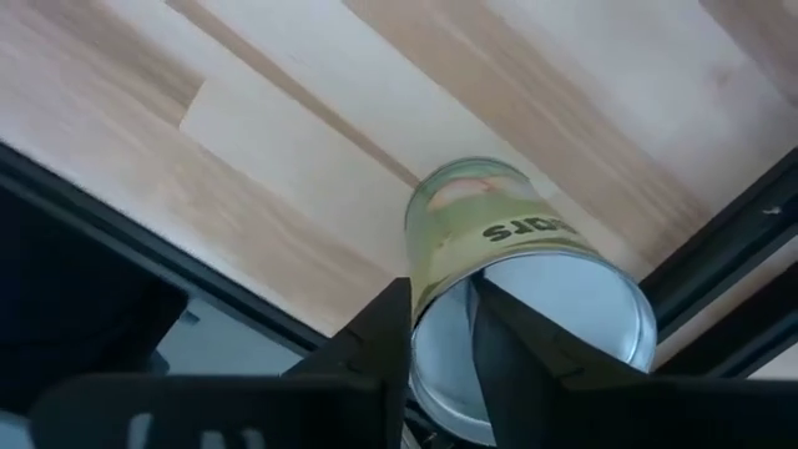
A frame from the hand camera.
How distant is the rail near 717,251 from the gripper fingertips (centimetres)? 16.3 centimetres away.
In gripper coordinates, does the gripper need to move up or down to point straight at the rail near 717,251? Shift down.
